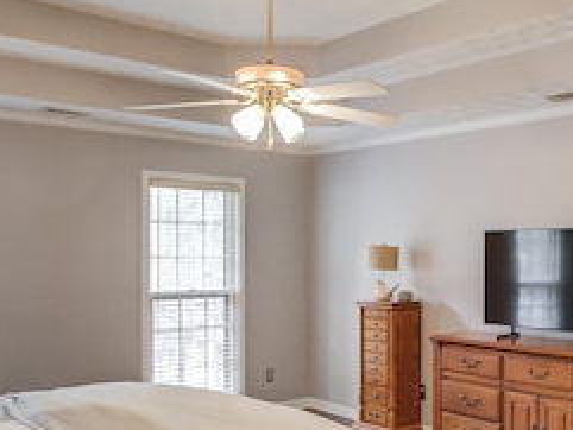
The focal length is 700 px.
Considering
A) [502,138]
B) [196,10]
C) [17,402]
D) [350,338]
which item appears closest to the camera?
[17,402]

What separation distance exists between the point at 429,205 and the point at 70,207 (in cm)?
265

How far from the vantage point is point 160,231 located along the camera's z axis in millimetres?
5856

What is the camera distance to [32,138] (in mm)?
5288

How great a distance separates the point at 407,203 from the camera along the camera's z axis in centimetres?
568

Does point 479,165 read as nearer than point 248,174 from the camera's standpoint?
Yes

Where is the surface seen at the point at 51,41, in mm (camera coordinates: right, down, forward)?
(-1235, -933, 4192)

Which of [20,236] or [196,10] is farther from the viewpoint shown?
[20,236]

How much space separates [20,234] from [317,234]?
248cm

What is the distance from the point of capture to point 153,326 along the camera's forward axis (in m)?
5.75

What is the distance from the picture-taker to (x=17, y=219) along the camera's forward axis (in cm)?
522

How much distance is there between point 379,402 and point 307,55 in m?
2.70

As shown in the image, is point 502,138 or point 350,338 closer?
point 502,138

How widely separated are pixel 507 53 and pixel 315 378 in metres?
3.63

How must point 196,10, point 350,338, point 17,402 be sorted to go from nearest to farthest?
point 17,402 → point 196,10 → point 350,338

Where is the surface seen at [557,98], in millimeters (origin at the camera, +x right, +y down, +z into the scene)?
(1705, -731, 4231)

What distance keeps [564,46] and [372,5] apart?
1.10 meters

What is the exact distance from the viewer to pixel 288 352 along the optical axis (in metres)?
6.42

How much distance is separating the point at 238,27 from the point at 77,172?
1.83 m

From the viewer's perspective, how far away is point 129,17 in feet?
14.2

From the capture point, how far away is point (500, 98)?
4321 mm

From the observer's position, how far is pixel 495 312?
4.68 m

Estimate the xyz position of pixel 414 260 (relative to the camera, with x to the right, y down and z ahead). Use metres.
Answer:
(1.07, 0.37, 5.65)
